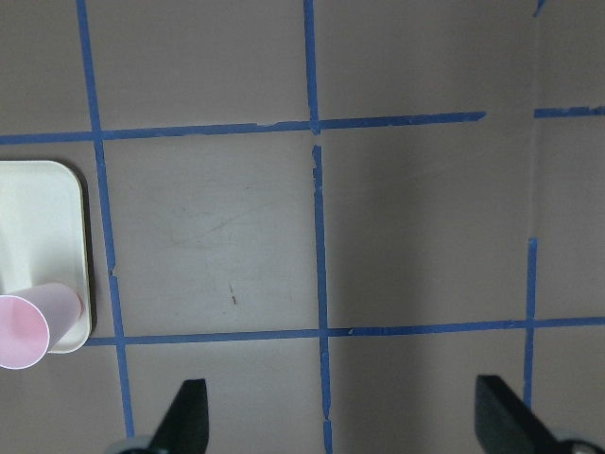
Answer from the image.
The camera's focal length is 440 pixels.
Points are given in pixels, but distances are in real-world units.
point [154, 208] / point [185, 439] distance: 16.1 inches.
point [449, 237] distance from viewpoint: 19.6 inches.
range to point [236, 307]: 20.2 inches.
